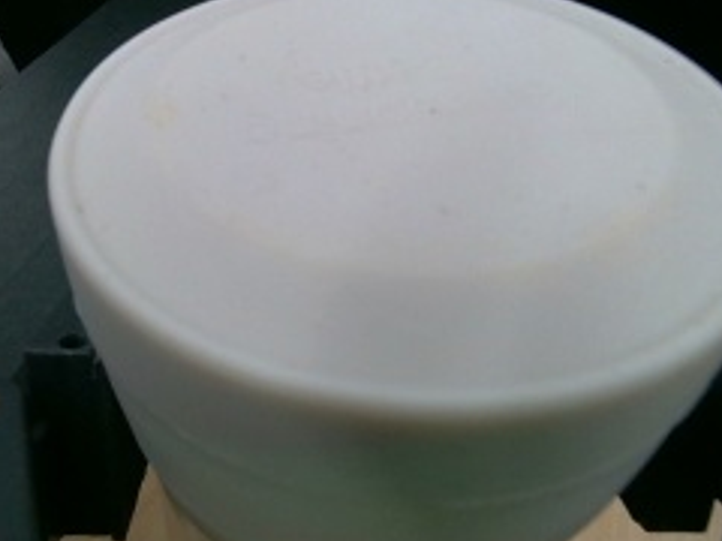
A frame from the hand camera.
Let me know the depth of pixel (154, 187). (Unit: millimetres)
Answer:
58mm
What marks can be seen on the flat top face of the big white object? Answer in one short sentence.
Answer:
It has a few tiny dark specks and some faint yellowish stains.
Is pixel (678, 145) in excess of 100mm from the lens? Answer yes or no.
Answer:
no
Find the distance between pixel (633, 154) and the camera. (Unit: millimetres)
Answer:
65mm
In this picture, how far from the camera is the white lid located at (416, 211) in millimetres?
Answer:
59mm
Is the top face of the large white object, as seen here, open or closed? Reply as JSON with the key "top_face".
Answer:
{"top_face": "closed"}
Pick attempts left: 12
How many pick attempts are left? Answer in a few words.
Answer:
12 attempts
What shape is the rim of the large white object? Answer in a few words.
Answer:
Round
